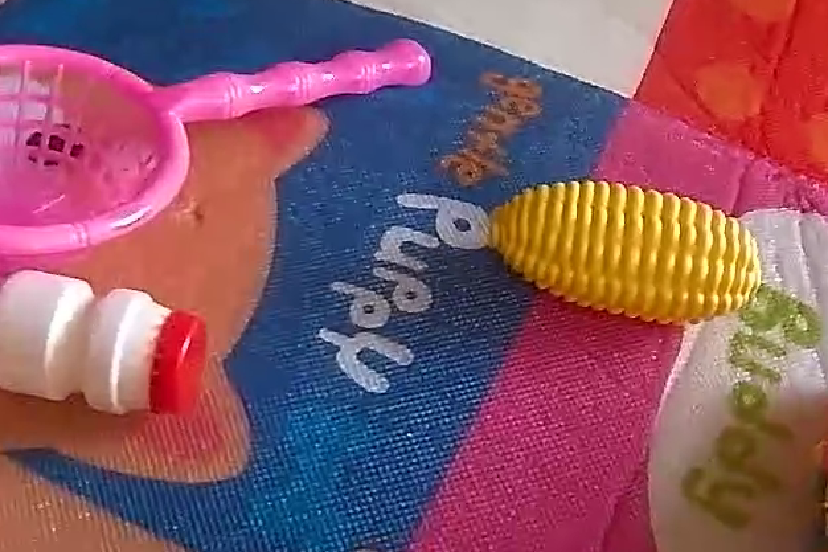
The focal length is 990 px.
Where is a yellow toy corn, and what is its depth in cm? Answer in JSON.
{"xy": [609, 246], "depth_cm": 21.8}
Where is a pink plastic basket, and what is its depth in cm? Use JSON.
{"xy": [13, 158], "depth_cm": 24.3}
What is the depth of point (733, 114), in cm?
29.4
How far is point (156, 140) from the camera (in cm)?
23.2
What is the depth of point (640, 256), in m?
0.216
